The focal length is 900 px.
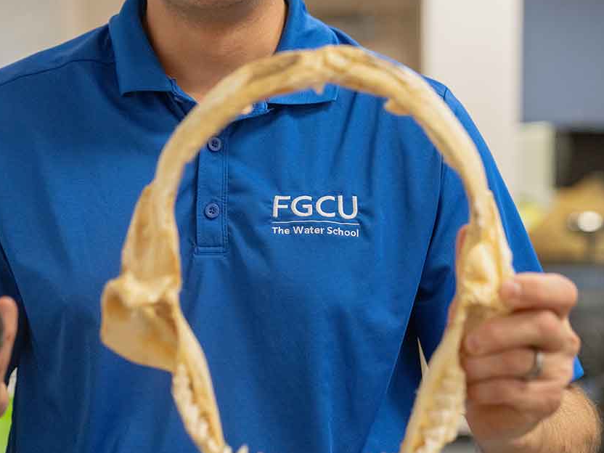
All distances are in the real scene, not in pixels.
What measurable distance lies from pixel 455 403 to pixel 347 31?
3.86 metres

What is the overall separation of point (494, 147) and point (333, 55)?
3440 millimetres

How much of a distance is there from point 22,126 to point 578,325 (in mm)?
3196

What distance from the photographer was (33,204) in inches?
44.4

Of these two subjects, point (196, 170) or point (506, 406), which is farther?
point (196, 170)

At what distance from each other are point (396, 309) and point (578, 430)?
27 cm

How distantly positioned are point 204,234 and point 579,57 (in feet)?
15.8

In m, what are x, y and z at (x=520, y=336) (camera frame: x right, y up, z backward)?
(0.20, -0.10, -0.83)

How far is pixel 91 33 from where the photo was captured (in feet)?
4.18

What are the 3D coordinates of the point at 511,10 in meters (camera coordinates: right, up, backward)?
(0.96, 0.99, -4.14)

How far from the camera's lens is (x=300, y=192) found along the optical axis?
3.73 feet

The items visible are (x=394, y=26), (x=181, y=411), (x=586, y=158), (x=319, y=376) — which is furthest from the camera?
(x=586, y=158)

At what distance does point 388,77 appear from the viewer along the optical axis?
0.85 m

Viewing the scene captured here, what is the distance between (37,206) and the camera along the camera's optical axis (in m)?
1.13

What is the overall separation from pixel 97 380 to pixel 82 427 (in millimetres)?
63

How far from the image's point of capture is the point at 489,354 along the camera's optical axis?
85 cm

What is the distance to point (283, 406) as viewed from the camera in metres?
1.12

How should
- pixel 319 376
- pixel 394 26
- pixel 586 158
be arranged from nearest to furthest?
1. pixel 319 376
2. pixel 394 26
3. pixel 586 158

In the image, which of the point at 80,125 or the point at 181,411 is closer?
the point at 181,411

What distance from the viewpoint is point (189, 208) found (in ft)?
3.67

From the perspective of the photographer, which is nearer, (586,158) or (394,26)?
(394,26)

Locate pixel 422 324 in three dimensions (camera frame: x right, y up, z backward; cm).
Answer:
(16, -13, -122)

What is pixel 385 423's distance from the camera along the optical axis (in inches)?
45.7
